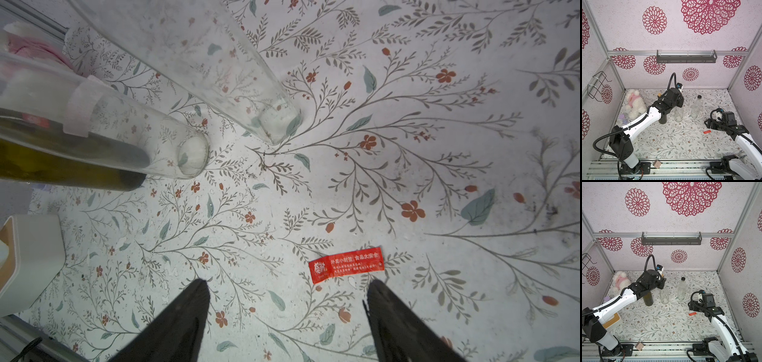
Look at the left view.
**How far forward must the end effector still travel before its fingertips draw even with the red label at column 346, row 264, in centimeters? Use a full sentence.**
The approach-axis offset between the TCP and the red label at column 346, row 264 is 8.9cm.

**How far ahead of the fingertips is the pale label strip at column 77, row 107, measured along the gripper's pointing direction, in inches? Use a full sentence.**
The approach-axis offset between the TCP and the pale label strip at column 77, row 107 is 4.6in.

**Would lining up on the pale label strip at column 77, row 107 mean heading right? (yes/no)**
No

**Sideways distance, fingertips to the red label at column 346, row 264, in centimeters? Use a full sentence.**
The side offset from the fingertips to the red label at column 346, row 264 works out to 6.0cm right.

